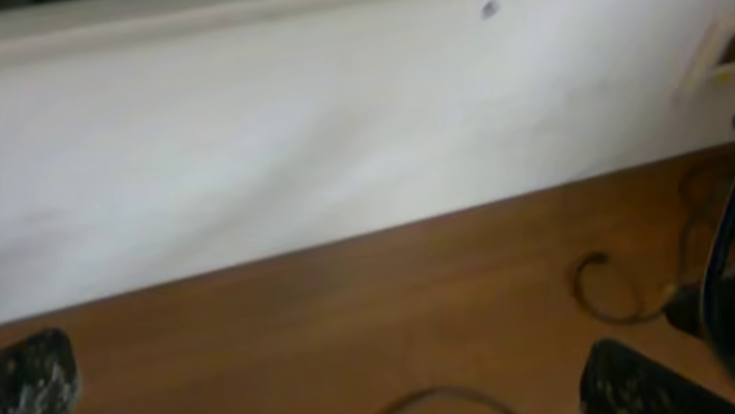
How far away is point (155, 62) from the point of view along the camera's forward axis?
49.5 centimetres

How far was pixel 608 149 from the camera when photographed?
831mm

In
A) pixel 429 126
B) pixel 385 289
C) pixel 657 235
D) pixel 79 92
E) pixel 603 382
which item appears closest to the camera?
pixel 603 382

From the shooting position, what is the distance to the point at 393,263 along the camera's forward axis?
2.477 ft

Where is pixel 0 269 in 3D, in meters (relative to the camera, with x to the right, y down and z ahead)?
(-0.443, 0.076, 0.617)

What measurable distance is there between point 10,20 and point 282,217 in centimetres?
37.8

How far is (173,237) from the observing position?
2.195 feet

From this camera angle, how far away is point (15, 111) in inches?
19.06

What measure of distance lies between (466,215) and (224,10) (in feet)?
1.569

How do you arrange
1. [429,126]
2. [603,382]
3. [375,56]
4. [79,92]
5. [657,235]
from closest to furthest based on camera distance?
[603,382] → [79,92] → [375,56] → [429,126] → [657,235]

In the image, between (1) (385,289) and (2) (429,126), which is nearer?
(2) (429,126)

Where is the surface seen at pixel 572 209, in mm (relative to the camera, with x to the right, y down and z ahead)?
(313, 3, 828)

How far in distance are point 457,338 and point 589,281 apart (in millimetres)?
207

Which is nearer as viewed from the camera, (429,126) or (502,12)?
(502,12)

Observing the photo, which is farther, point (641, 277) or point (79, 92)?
point (641, 277)

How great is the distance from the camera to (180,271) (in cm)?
72.0

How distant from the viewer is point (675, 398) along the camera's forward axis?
3.01 inches

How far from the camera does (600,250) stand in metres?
0.775

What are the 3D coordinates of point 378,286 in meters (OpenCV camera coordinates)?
(0.014, 0.106, 0.729)

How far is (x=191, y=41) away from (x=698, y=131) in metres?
0.807

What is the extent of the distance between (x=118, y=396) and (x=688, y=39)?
0.857 metres

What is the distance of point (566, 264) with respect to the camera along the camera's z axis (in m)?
0.757

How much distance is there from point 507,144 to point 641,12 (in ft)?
0.749
